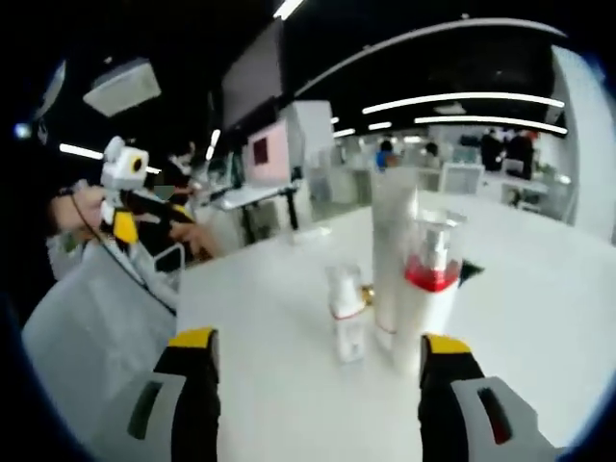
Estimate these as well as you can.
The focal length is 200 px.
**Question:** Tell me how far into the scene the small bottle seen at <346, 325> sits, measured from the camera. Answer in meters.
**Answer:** 0.173 meters

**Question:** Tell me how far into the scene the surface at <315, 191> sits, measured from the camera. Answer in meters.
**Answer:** 4.272 meters

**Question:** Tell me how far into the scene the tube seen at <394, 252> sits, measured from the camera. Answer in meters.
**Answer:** 0.172 meters

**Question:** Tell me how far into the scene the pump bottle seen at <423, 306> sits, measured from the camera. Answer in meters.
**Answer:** 0.135 meters

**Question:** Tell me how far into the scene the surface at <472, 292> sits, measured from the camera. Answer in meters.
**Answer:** 0.259 meters

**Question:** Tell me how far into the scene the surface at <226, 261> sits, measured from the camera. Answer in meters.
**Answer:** 0.513 meters

